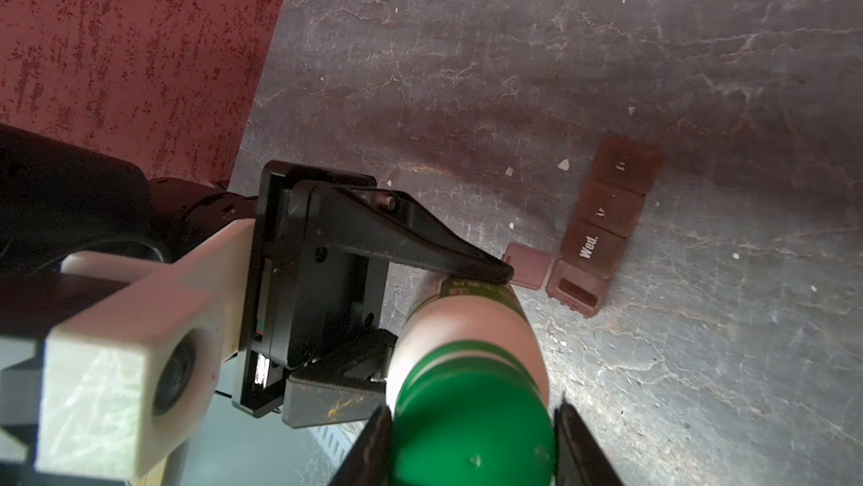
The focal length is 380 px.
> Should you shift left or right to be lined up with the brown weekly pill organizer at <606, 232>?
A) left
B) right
B
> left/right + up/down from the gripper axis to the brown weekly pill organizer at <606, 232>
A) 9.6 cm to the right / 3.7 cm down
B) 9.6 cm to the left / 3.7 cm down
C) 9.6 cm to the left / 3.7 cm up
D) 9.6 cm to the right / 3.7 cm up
A
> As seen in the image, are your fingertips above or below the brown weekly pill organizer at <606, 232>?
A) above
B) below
B
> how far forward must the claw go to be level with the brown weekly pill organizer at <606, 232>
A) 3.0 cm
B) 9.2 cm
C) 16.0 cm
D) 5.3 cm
C
